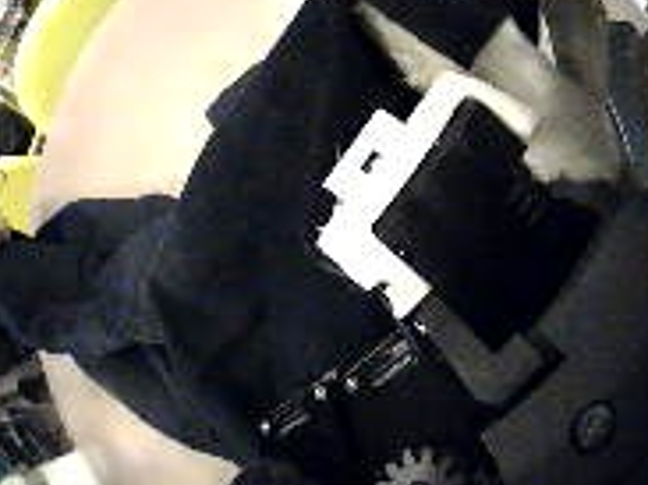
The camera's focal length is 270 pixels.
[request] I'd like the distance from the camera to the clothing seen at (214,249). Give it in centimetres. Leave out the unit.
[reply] 10
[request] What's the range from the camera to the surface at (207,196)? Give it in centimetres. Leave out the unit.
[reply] 10
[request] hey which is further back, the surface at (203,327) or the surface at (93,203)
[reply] surface at (93,203)
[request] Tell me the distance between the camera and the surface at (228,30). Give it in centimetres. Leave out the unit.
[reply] 16
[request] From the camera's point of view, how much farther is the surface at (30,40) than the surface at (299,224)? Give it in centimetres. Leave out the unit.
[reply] 10
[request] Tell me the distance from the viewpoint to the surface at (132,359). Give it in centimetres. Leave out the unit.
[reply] 15
